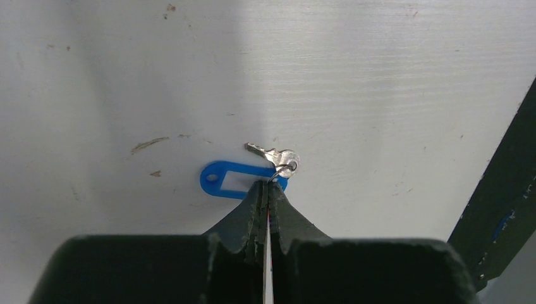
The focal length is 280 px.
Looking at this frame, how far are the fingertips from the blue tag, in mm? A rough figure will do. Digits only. 30
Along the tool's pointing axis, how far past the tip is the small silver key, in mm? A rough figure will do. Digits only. 13
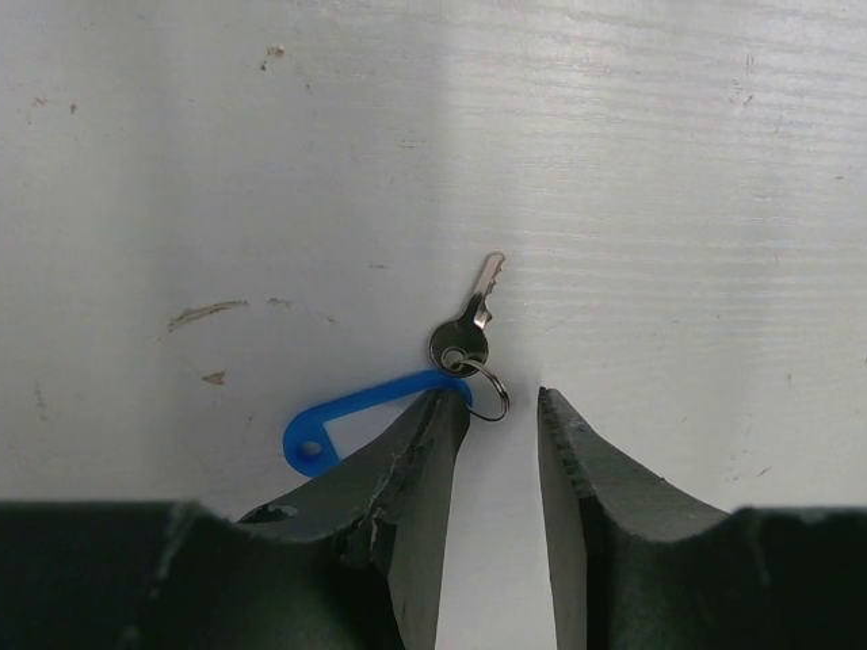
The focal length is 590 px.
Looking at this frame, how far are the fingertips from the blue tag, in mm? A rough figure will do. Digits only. 49
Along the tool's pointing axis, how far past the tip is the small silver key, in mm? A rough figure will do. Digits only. 10
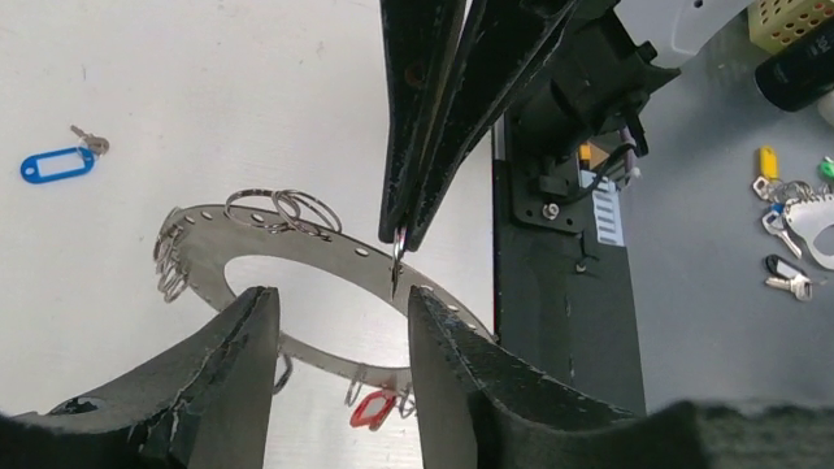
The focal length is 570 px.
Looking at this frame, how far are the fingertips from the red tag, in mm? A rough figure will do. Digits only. 267
